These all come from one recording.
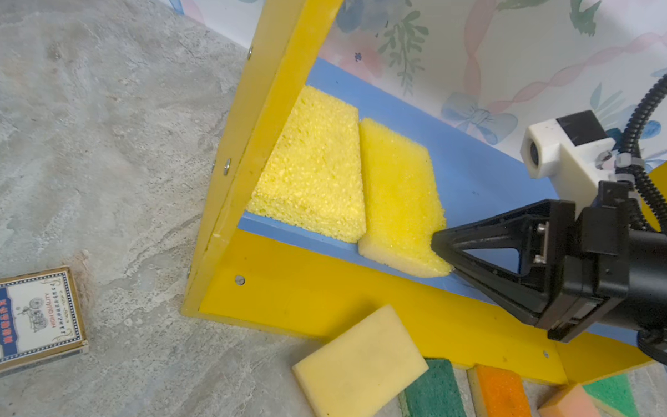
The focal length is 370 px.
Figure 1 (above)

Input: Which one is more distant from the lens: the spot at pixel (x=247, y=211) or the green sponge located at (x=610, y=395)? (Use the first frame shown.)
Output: The green sponge located at (x=610, y=395) is further away.
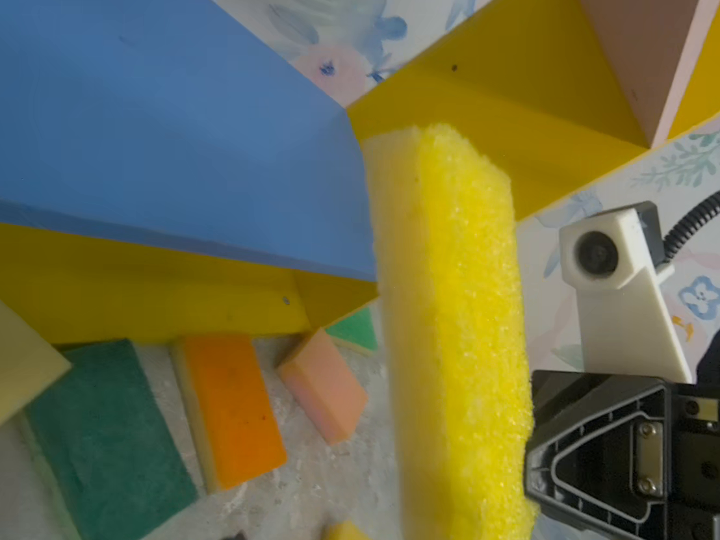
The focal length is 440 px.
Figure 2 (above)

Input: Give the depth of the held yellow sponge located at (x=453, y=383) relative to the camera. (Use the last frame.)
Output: 9.6 cm.
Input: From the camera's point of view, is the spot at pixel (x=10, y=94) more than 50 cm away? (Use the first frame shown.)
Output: no
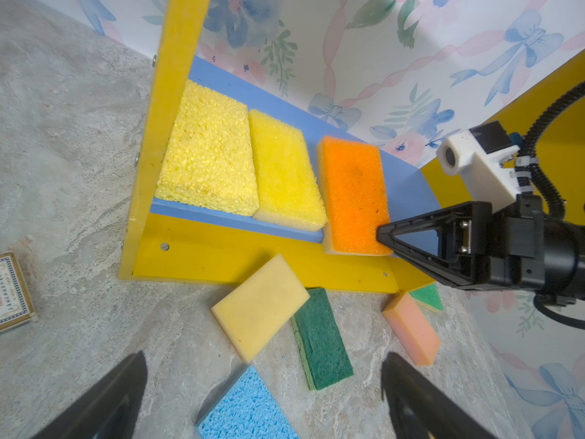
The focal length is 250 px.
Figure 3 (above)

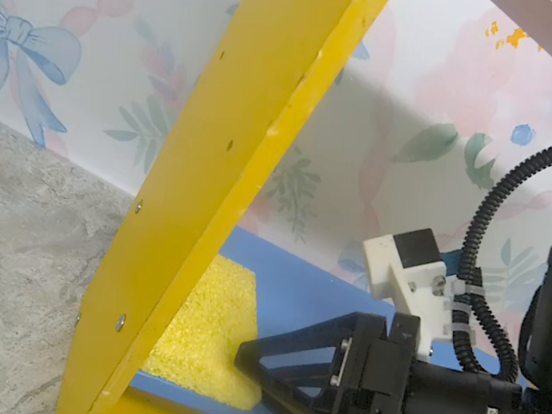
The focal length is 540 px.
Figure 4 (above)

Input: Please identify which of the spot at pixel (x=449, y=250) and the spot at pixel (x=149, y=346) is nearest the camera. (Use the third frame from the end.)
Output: The spot at pixel (x=449, y=250) is the nearer one.
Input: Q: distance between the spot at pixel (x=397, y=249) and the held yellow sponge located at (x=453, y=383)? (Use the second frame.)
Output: Estimated: 3.2 cm.
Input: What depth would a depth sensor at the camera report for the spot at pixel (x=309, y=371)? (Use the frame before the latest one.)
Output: It's about 31.4 cm away.
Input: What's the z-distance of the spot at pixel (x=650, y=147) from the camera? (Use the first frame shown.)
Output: 69.9 cm.
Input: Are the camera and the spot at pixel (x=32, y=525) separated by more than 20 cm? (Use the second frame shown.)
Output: yes
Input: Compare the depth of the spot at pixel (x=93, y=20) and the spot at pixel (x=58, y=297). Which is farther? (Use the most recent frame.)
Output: Looks like the spot at pixel (x=93, y=20).
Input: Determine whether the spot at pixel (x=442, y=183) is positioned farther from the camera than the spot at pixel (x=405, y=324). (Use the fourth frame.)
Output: yes
